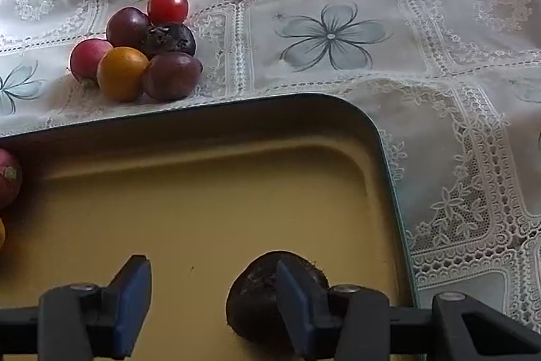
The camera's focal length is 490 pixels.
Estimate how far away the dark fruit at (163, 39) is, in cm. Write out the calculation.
True span ≈ 3.8 cm
Edges: (143, 40), (194, 39)
Span in the image = √((194 − 143)² + (40 − 39)²) = 51 px
Distance from the camera = focal length × true span ÷ span in the image = 490 × 3.8 ÷ 51 = 36.5 cm
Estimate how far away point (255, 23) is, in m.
0.36
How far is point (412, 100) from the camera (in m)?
0.26
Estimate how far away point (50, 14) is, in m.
0.45
